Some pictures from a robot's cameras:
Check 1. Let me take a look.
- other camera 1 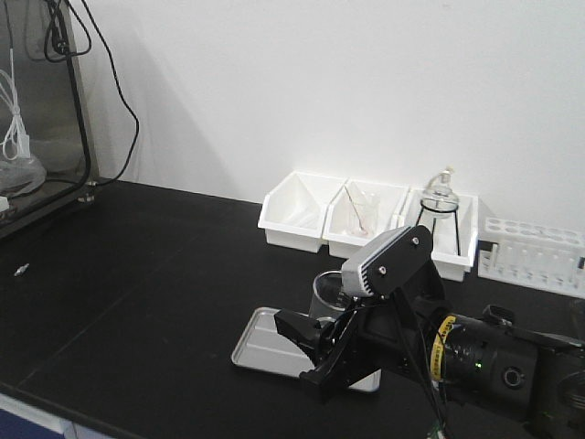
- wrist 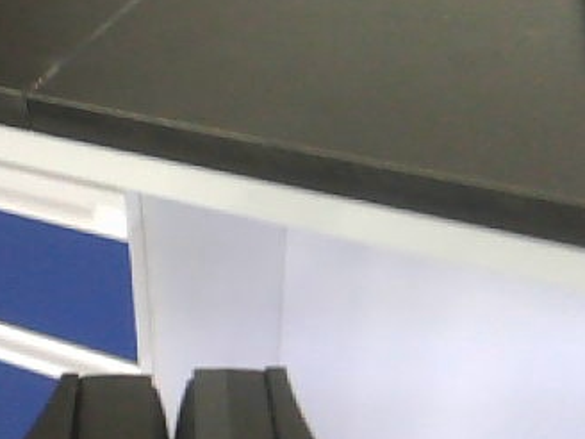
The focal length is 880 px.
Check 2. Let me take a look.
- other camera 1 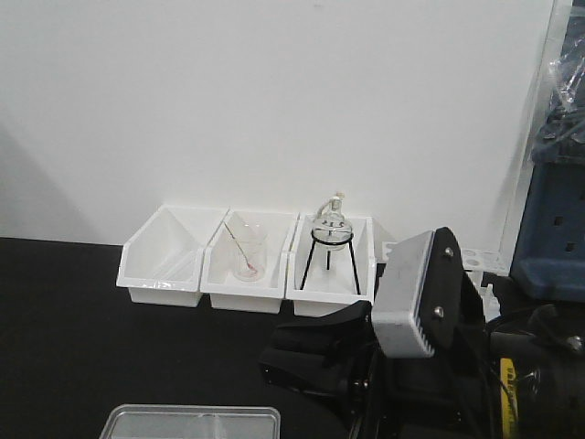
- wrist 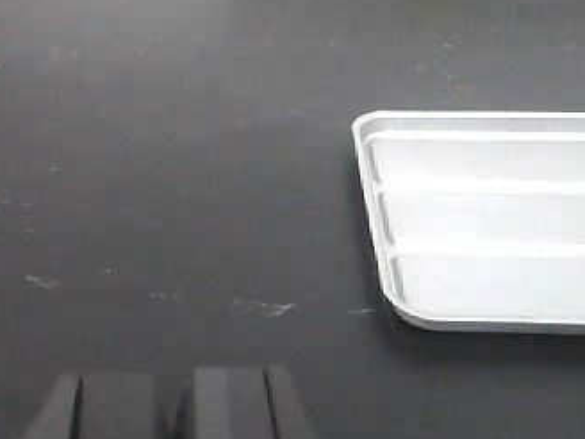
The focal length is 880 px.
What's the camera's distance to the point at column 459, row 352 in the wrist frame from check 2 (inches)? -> 12.4 inches.
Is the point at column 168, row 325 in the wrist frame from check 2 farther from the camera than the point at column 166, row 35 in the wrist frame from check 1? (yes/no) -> No.
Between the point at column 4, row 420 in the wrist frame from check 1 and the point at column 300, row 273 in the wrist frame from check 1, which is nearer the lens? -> The point at column 4, row 420 in the wrist frame from check 1.
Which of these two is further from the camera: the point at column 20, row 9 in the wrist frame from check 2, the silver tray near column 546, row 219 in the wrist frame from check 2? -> The point at column 20, row 9 in the wrist frame from check 2.
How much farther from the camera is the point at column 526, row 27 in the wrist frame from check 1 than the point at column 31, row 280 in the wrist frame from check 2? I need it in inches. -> 8.3 inches.
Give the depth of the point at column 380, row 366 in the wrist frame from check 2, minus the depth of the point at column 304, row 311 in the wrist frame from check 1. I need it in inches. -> -30.7 inches.
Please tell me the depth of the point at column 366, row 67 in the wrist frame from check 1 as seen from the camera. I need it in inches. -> 19.7 inches.
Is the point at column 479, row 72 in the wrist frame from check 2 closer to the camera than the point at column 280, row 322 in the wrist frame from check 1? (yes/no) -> Yes.
